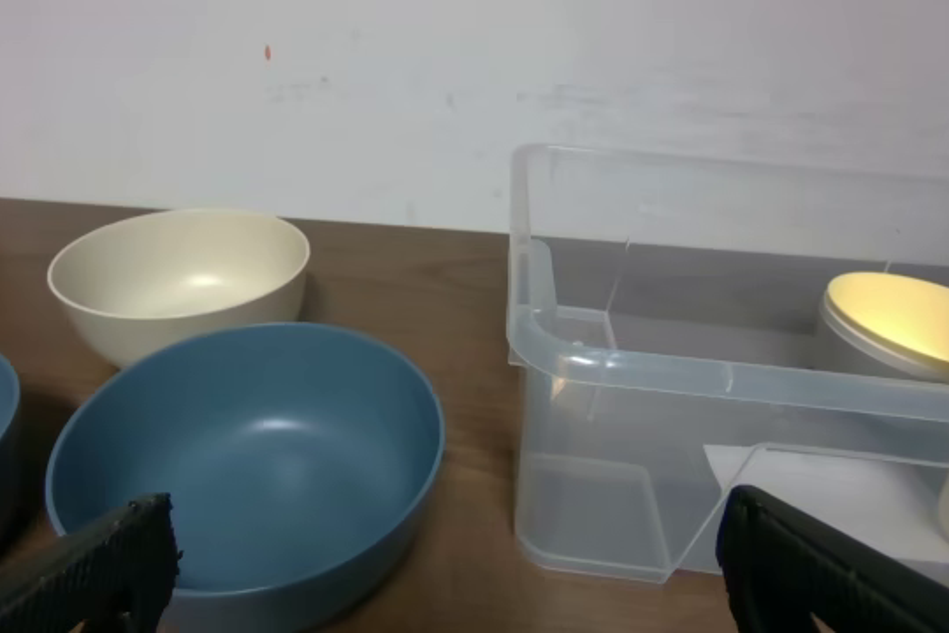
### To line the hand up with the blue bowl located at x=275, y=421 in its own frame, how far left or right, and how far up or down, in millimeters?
95 mm left, 131 mm down.

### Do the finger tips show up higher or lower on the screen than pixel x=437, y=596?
Higher.

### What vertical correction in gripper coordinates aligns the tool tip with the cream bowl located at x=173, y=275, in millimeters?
100 mm down.

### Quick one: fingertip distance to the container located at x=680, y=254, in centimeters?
Roughly 39.1 cm.

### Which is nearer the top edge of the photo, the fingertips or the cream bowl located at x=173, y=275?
The cream bowl located at x=173, y=275.

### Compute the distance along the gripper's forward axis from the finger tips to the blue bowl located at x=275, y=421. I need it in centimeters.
Roughly 20.5 cm.

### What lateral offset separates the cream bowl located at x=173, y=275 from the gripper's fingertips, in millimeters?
215 mm left.

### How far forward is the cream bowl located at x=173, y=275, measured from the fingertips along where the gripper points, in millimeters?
Roughly 361 mm.

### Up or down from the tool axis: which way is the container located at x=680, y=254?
Down.

